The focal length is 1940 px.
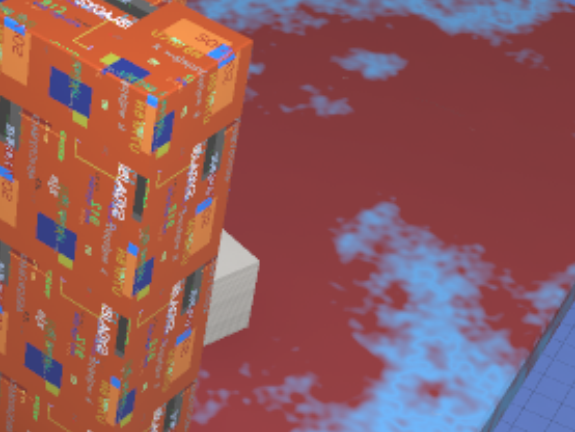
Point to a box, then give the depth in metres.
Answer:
[50,190], 0.736 metres

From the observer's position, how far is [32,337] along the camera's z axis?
2.573 ft

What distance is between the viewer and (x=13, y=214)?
75.6 centimetres

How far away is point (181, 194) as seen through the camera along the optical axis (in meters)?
0.73

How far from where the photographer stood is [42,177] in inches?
28.97
